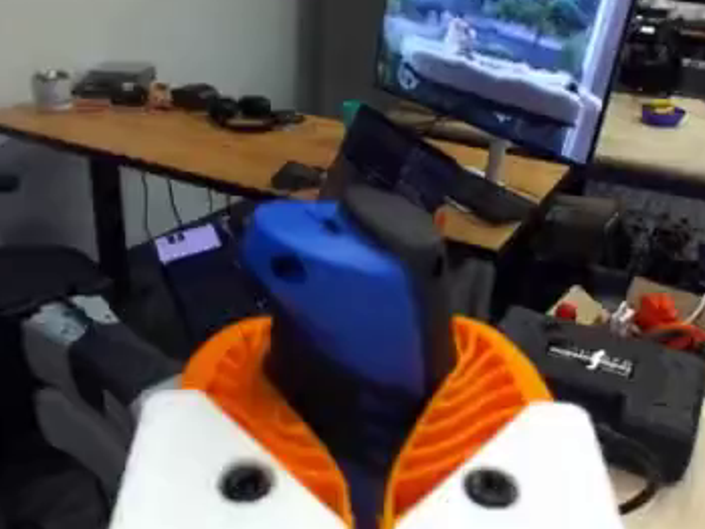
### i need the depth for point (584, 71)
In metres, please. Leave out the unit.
1.434

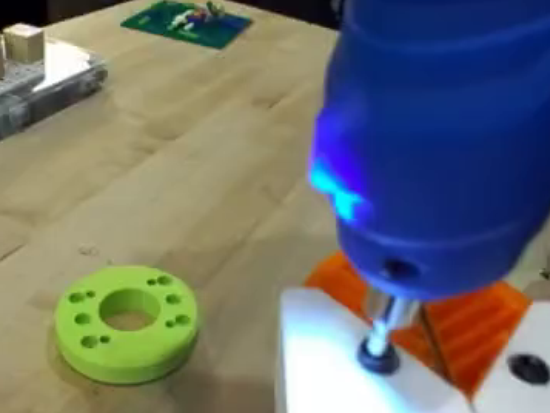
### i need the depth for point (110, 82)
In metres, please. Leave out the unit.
0.650

